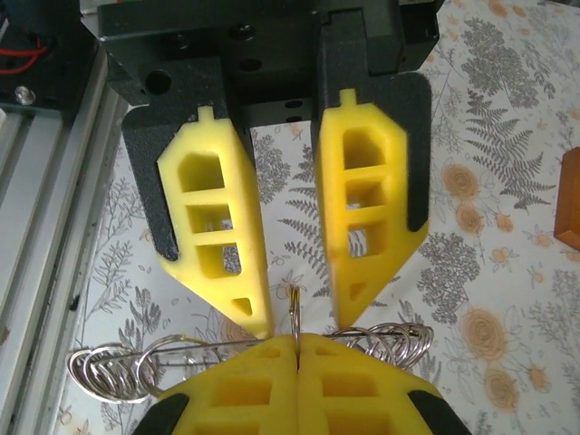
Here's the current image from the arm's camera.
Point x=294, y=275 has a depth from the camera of 28 cm.
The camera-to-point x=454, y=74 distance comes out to 42 cm.
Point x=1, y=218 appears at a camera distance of 25 cm.
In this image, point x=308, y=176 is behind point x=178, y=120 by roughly 23 cm.
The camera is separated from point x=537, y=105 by 43 cm.
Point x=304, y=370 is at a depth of 7 cm.
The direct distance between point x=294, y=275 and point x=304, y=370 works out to 21 cm.
